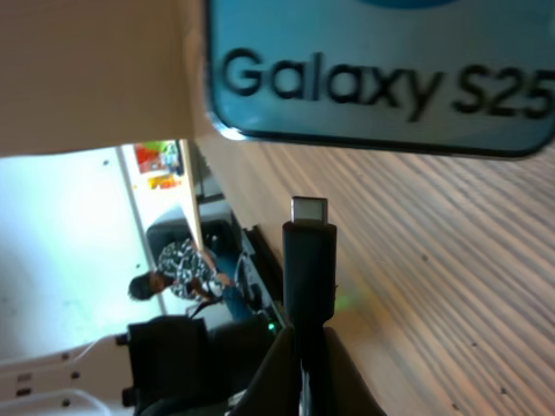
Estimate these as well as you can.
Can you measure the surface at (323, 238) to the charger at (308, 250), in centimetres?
0.5 centimetres
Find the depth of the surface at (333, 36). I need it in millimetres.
66 millimetres
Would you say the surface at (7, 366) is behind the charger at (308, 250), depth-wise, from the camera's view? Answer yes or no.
yes
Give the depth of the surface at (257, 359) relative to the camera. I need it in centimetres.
32.8 centimetres
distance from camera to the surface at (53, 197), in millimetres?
2095 millimetres
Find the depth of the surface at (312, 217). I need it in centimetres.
9.1 centimetres
